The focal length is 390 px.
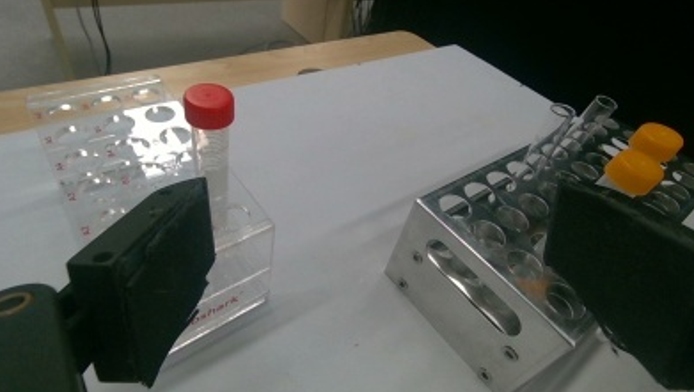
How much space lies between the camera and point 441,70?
51.9cm

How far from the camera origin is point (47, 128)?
0.209 metres

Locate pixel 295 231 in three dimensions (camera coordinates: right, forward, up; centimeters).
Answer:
(-3.8, 28.1, -2.6)

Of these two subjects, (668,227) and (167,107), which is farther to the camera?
(167,107)

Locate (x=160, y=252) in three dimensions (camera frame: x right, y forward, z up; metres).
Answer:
(-0.035, 0.071, -0.011)

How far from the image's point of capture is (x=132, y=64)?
164.9 cm

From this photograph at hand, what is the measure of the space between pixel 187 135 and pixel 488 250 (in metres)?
0.182

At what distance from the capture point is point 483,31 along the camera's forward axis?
1.101m

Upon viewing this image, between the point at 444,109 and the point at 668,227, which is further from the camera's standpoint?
the point at 444,109

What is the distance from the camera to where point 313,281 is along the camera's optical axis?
25.4cm

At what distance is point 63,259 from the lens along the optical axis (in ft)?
0.758

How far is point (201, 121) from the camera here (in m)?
0.159

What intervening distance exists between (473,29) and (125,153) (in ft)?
3.767

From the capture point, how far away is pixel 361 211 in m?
0.307

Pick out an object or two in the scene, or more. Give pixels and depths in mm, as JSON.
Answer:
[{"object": "orange caps", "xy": [632, 171], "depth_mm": 176}]

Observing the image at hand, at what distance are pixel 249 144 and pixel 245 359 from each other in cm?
18.8

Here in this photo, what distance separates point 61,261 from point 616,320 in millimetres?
275

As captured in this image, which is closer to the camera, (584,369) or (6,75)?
(584,369)
